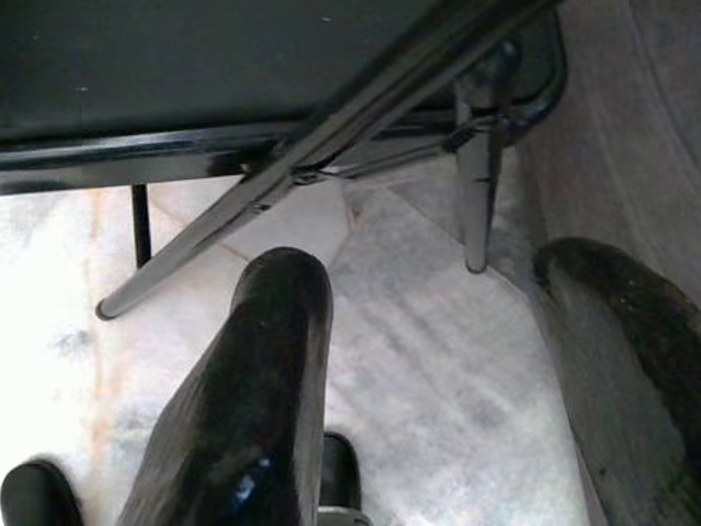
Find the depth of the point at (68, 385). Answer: 66.0 centimetres
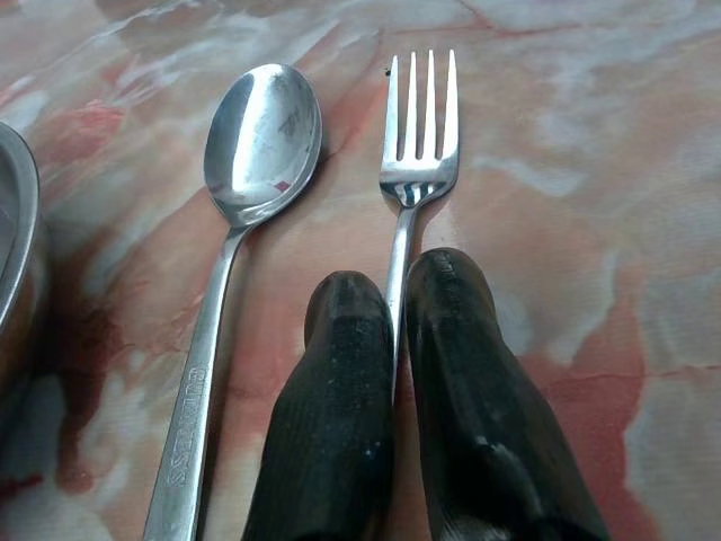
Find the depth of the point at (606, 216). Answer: 12.0 centimetres
